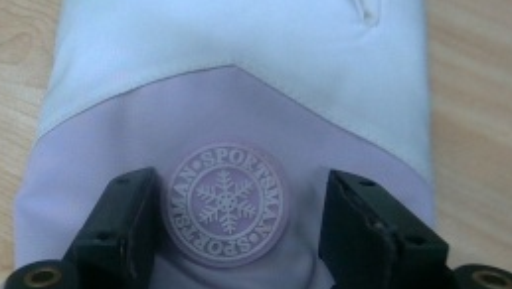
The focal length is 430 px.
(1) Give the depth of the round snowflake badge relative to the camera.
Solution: 9.5 centimetres
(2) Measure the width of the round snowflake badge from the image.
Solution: 2.6 centimetres
